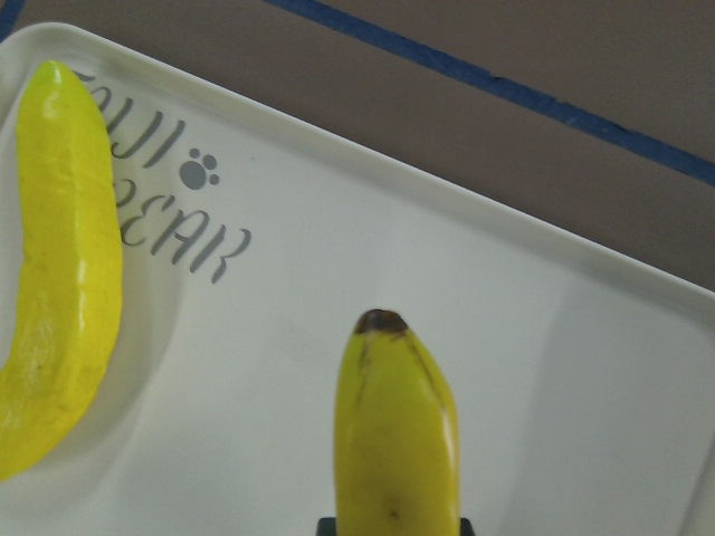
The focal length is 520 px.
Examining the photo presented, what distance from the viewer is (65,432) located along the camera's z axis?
219 millimetres

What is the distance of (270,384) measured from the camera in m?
0.24

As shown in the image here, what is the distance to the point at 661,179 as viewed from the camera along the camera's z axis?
23.7 cm

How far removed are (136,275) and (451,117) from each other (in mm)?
166

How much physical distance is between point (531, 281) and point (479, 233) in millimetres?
31

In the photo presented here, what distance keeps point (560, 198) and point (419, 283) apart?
0.08 meters

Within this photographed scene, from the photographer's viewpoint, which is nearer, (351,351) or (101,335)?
(351,351)

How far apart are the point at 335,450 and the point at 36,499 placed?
0.598 feet

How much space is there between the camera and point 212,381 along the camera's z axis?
0.782 ft

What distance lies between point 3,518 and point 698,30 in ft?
1.29

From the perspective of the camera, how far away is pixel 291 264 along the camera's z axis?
24.1 centimetres

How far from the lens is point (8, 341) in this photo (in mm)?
246

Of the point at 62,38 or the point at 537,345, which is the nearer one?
the point at 537,345

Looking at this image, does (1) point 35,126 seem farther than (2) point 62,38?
No

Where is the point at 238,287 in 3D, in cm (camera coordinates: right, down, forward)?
(-5.6, 0.8, 24.2)

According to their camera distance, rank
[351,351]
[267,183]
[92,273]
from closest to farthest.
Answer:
[351,351]
[92,273]
[267,183]

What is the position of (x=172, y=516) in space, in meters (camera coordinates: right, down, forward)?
(-0.084, 0.111, 0.234)

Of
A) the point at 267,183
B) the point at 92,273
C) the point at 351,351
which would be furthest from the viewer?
the point at 267,183

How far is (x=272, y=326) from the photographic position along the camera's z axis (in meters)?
0.24

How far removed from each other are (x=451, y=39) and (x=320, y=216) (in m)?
0.10

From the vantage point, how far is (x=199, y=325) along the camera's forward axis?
0.24 m

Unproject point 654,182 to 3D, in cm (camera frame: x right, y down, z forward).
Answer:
(13.5, -4.0, 23.7)

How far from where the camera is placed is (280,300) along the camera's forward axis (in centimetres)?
24.0
